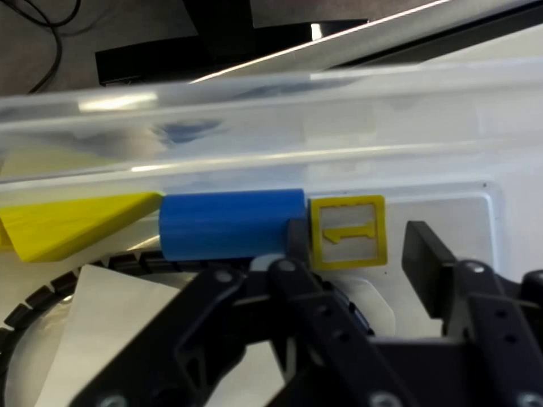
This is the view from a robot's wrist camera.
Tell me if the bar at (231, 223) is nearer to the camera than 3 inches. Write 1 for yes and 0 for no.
0
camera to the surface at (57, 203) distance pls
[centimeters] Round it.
About 17 centimeters.
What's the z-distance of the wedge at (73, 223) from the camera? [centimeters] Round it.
About 17 centimeters.
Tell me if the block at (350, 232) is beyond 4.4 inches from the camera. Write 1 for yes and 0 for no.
1
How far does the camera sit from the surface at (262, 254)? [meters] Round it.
About 0.17 meters.
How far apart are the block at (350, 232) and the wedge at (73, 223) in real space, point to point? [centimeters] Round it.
About 11 centimeters.
